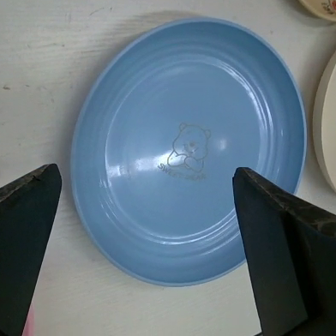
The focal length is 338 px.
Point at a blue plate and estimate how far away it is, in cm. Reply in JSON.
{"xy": [189, 150], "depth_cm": 26.8}
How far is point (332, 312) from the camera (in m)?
0.066
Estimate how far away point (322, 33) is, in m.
0.314
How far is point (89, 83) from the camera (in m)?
0.231
